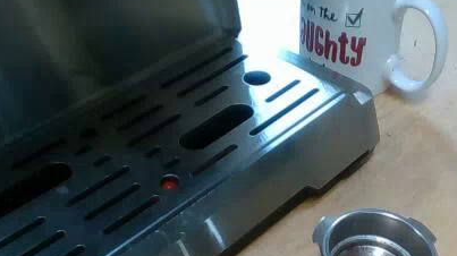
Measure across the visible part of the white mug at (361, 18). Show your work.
True size ≈ 10.7 cm
Opposite edges: (301, 17), (444, 20)
Size in pixels = √((444 - 301)² + (20 - 17)²) = 143 px
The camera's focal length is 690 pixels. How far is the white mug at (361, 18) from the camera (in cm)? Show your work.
Depth = focal length × true size / size in pixels = 690 × 10.7 / 143 = 51.6 cm
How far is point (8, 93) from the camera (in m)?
0.386
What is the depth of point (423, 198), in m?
0.468
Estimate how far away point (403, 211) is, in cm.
45.8
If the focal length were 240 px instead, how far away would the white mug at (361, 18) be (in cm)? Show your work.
Depth = focal length × true size / size in pixels = 240 × 10.7 / 143 = 18.0 cm
